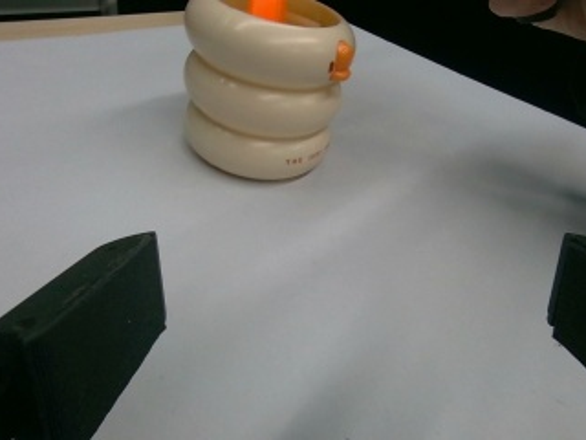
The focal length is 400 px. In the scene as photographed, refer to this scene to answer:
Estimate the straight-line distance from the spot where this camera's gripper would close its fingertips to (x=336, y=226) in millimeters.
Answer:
141

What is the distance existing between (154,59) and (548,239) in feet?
1.219

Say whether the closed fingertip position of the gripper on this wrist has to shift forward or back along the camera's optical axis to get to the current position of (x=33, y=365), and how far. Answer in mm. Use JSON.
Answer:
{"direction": "back", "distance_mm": 57}

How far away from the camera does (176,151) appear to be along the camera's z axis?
0.912ft

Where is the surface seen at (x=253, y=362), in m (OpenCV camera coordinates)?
(-0.017, 0.062, 0.176)

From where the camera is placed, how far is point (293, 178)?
281 mm

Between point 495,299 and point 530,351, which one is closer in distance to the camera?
point 530,351

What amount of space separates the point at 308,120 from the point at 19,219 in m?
0.163

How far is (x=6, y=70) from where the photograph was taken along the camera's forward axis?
0.313 metres

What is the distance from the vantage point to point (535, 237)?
11.32 inches

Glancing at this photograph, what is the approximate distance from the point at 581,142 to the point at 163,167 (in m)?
0.465

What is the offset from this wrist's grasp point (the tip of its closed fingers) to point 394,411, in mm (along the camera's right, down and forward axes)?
(27, 76, 58)

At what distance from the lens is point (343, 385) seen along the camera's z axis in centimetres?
17.5

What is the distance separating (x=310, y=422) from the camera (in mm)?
161

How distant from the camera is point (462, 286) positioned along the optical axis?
0.770 ft

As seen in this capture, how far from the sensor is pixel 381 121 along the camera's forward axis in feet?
1.236

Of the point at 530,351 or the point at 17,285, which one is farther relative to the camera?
the point at 530,351

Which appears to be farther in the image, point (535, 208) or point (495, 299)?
point (535, 208)

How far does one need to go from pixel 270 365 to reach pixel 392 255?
0.350 feet

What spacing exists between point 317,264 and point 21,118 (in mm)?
218

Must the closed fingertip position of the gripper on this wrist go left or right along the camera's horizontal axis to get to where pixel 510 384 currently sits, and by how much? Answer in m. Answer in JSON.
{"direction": "right", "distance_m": 0.091}

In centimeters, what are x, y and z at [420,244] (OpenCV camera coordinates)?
(8.4, 1.6, 25.6)

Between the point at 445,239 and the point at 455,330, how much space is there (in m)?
0.075

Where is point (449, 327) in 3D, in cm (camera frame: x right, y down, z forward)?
(8.5, 5.8, 21.0)

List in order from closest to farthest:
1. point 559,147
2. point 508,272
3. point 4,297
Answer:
1. point 4,297
2. point 508,272
3. point 559,147

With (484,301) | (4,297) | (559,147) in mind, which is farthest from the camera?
(559,147)

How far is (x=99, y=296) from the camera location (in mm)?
68
